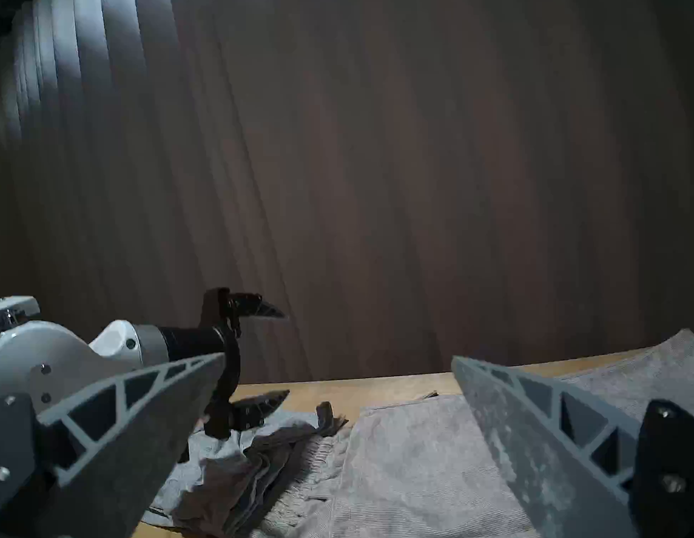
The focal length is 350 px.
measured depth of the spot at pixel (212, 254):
1.267 metres.
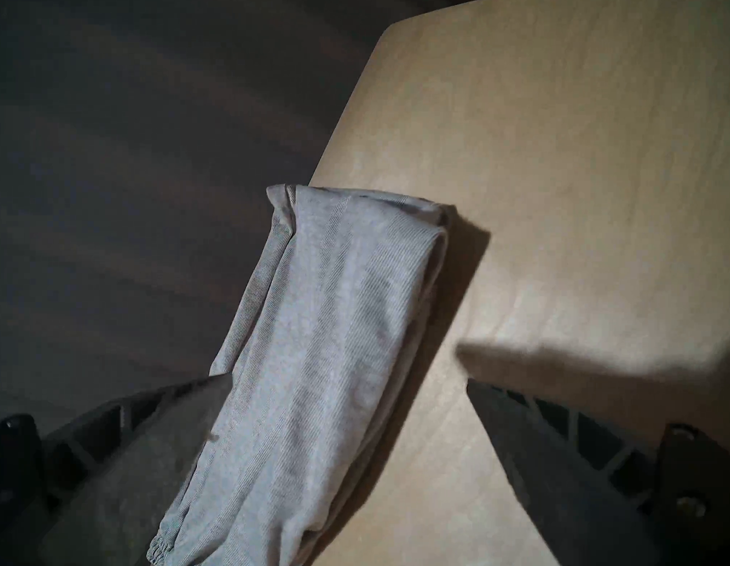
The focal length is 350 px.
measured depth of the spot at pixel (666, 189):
0.116 metres.
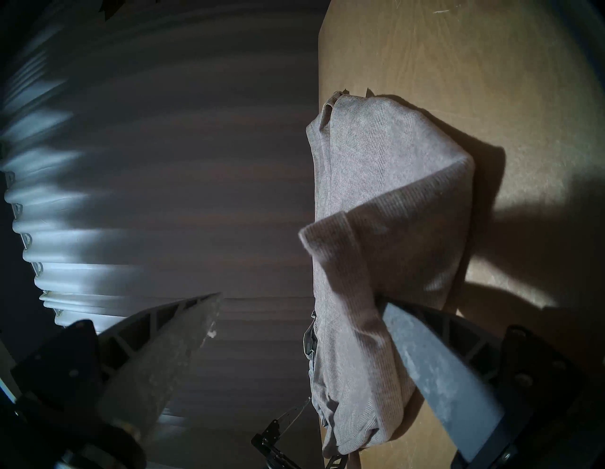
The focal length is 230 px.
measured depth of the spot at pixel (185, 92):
0.900 metres.
